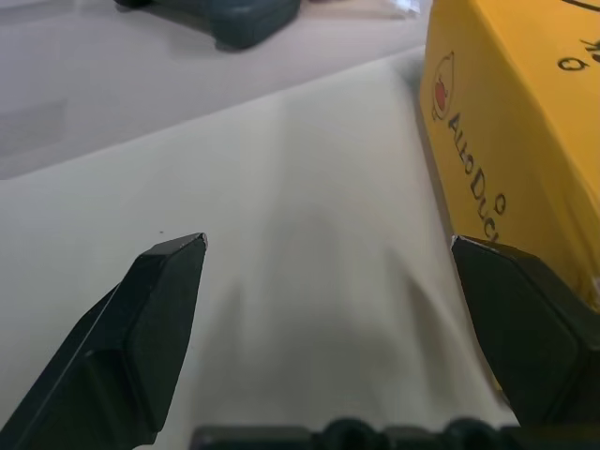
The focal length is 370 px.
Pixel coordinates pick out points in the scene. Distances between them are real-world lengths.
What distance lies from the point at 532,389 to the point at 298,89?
0.719ft

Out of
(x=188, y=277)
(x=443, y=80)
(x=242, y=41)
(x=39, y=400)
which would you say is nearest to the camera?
(x=39, y=400)

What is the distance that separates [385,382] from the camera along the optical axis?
0.421 feet

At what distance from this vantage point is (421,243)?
0.533ft

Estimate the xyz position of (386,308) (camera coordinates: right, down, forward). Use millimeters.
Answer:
(34, 32, 145)

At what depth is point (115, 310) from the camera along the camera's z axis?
0.065 m

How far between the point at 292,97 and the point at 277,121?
2.6cm

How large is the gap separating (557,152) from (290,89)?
18.7 centimetres

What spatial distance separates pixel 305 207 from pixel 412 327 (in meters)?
0.075

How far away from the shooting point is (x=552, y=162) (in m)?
0.092

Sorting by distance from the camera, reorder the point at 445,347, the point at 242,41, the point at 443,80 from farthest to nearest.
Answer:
the point at 242,41, the point at 443,80, the point at 445,347

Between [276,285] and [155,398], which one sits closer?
[155,398]

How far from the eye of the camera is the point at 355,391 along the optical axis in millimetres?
127

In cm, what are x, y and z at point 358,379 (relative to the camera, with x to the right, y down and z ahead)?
(2.1, 5.4, 13.0)

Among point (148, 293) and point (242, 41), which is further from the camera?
point (242, 41)

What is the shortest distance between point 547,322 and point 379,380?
0.075 m

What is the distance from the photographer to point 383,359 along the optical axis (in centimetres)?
13.3

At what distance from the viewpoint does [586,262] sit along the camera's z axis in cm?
7.8

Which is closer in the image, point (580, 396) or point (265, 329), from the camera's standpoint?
point (580, 396)

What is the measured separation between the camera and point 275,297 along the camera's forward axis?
153 millimetres

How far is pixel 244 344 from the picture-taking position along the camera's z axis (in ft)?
0.463

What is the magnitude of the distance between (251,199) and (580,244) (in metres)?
0.140

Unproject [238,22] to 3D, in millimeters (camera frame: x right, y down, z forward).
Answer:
(-45, -151, 273)
